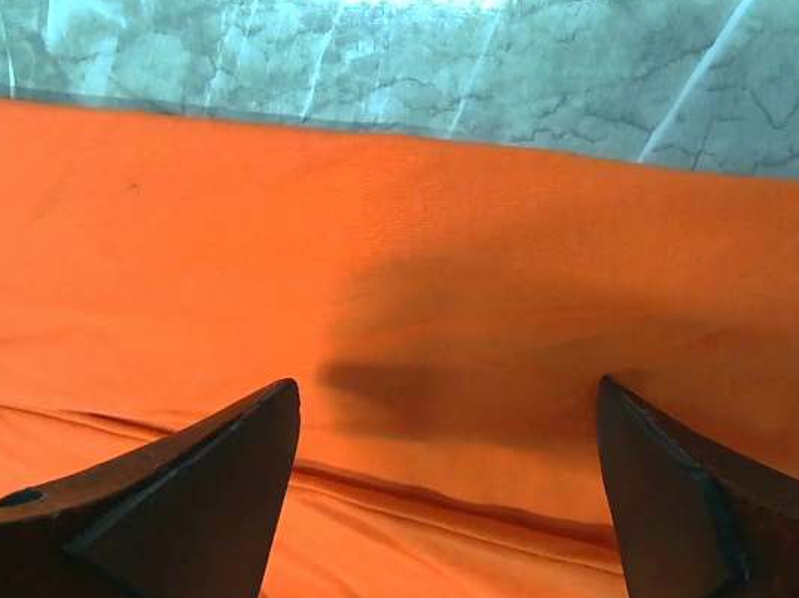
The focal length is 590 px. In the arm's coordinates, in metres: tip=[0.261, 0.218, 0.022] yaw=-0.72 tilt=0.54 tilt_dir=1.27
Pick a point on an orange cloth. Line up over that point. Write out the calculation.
Orange cloth: at (448, 292)
Going straight down, the gripper lands at: (454, 378)
Gap right in the image ≈ 0.000 m
Gap up in the image ≈ 0.025 m
Image right, in the arm's axes = (cos(yaw), sin(yaw)) = (cos(-0.72), sin(-0.72)) = (0.752, -0.659)
Image up, in the arm's axes = (-sin(yaw), cos(yaw)) = (0.659, 0.752)
Move = gap right · image right + gap up · image up = 0.000 · (0.752, -0.659) + 0.025 · (0.659, 0.752) = (0.016, 0.019) m
New position = tip + move = (0.261, 0.218) + (0.016, 0.019) = (0.277, 0.237) m
Length of the move = √(0.016² + 0.019²) = 0.025 m
Lined up already (within 0.02 m)? 0.025 ≥ 0.02, so no
